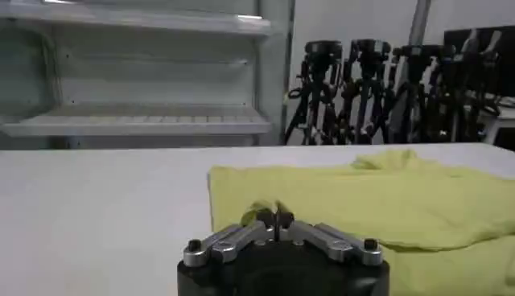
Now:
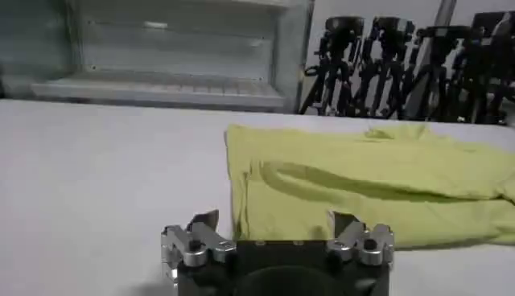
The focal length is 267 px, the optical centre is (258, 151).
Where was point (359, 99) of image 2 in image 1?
[343, 119]
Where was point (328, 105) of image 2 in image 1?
[314, 127]
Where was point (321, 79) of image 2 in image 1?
[305, 101]
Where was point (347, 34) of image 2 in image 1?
[327, 57]
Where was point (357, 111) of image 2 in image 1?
[342, 130]
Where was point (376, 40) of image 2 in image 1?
[356, 61]
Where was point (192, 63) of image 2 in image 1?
[175, 92]
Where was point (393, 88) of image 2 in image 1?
[376, 105]
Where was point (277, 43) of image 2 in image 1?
[258, 68]
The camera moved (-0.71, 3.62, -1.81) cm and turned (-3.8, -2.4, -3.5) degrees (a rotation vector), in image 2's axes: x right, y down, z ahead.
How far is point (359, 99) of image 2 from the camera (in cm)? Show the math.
In image 1: (343, 119)
Lens distortion: small
Without the rotation = (343, 119) rotated by (3.8, 2.4, 3.5) degrees = (359, 106)
Shift in y = 106 - 99 = 7 px, too small to triangulate
Depth by eye ~ 125.8 cm
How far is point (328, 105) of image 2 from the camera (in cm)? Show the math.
In image 1: (314, 127)
Lens distortion: small
Without the rotation = (314, 127) rotated by (3.8, 2.4, 3.5) degrees = (328, 113)
Shift in y = 113 - 105 = 8 px, too small to triangulate
Depth by eye ~ 119.6 cm
